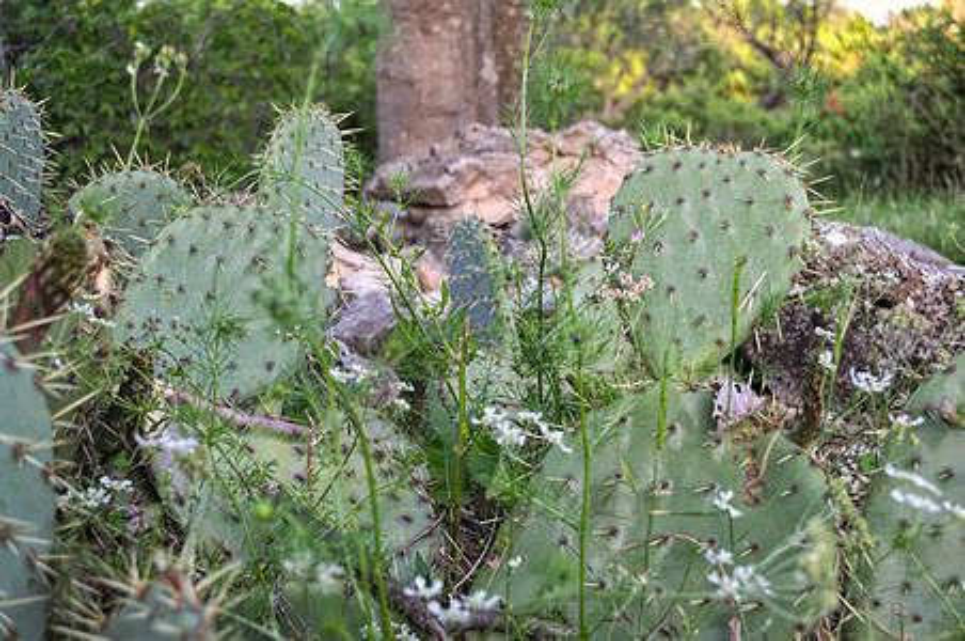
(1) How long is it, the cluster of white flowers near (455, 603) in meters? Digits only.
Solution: 0.066
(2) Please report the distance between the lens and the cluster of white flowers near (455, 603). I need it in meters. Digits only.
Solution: 0.992
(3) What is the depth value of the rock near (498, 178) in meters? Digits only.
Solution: 2.825
